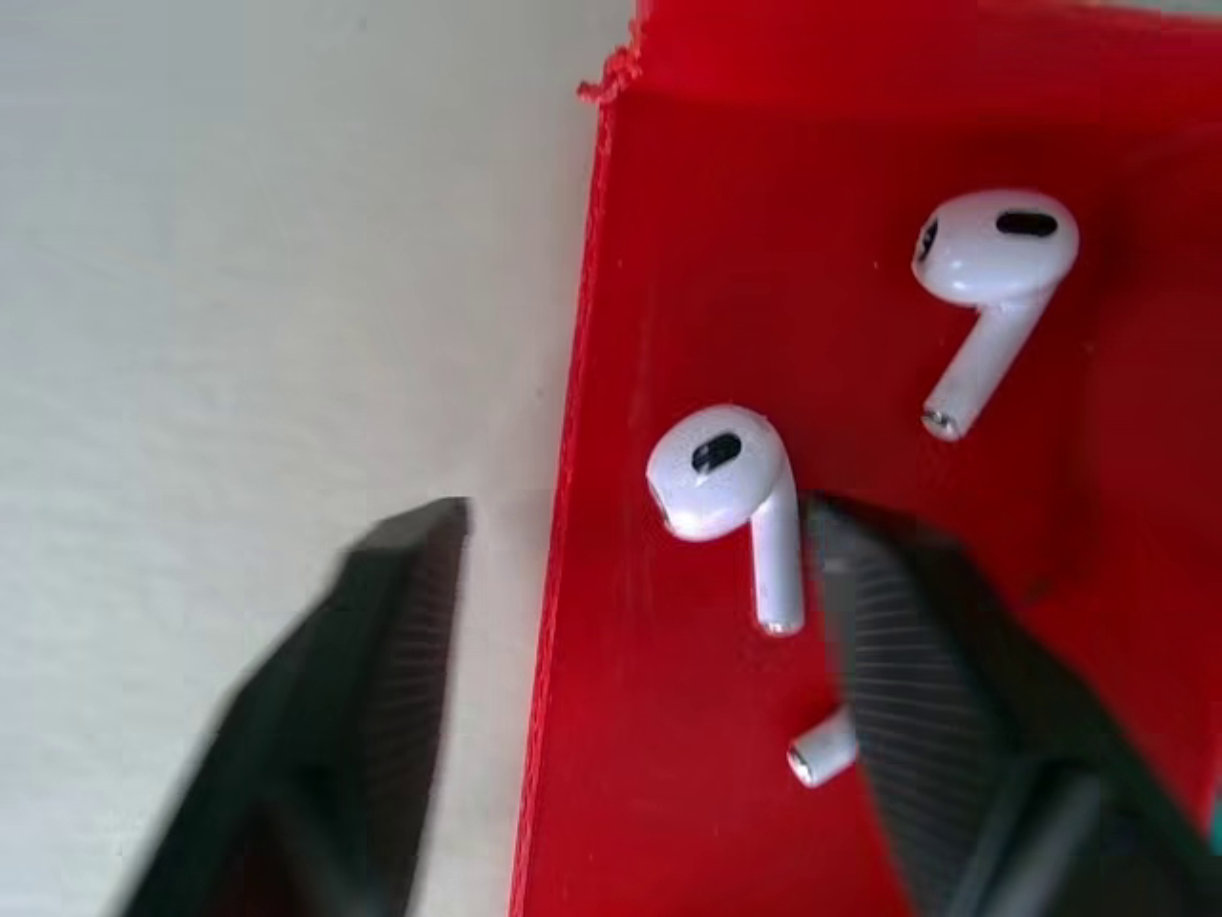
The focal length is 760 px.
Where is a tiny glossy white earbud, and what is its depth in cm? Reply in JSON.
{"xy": [995, 249], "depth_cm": 9.8}
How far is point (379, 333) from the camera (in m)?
0.113
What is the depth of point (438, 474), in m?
0.114
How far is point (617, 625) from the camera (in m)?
0.113
